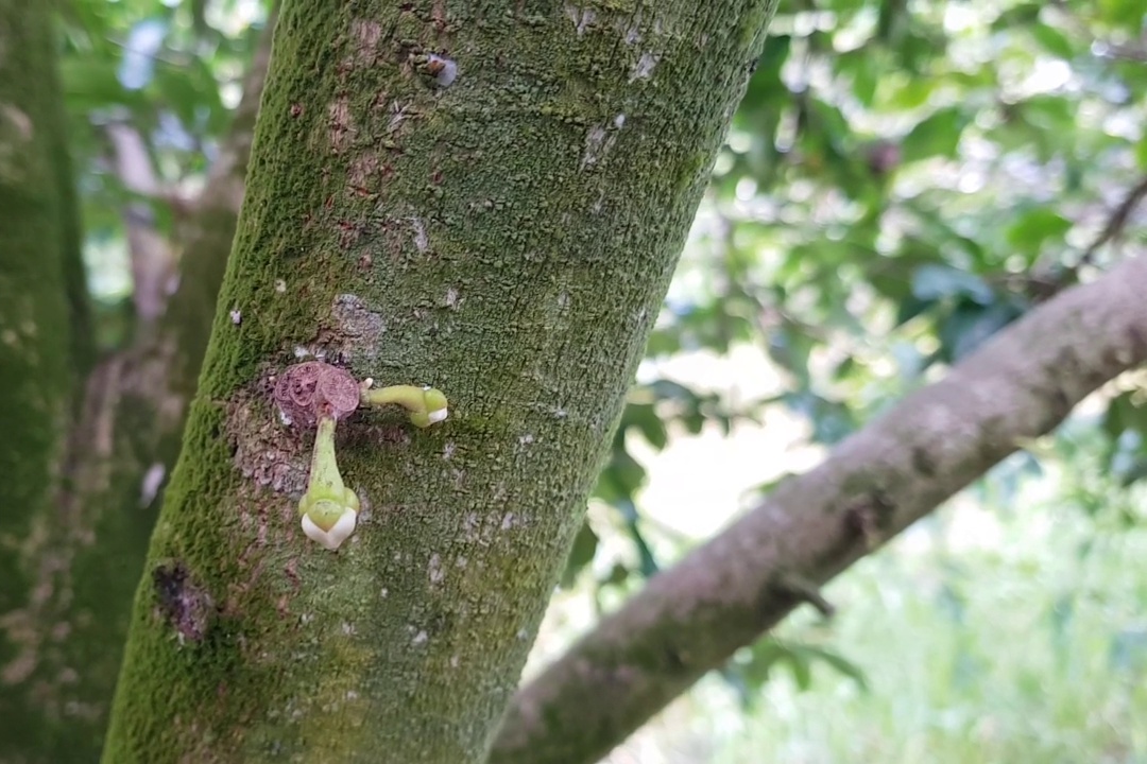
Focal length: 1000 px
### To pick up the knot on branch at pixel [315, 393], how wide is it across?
0.020 meters

